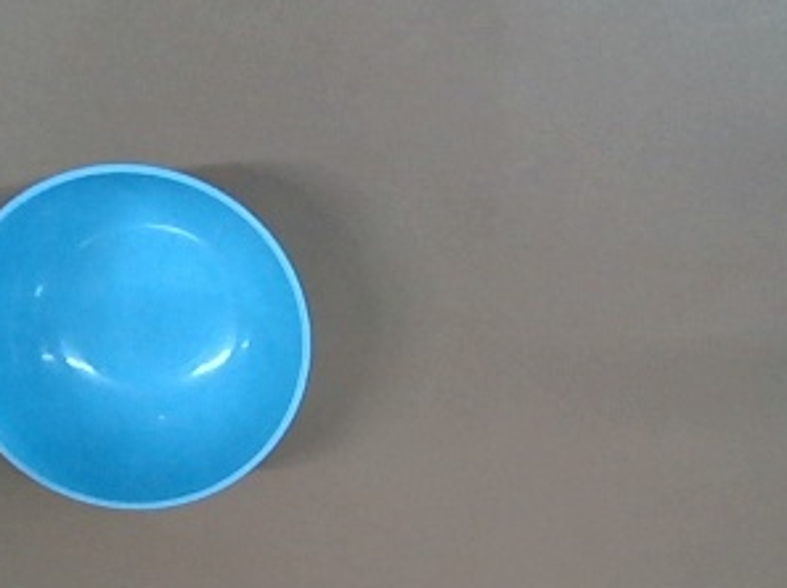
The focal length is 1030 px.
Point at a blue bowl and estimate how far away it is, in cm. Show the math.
Location: (125, 319)
Endpoints: (128, 165), (128, 507)
Apparent size = 507 - 165 = 342 px
True size ≈ 13.4 cm
Distance = focal length × true size / apparent size = 1030 × 13.4 / 342 = 40.4 cm
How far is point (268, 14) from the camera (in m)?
0.409
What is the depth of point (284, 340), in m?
0.403
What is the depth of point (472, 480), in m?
0.468
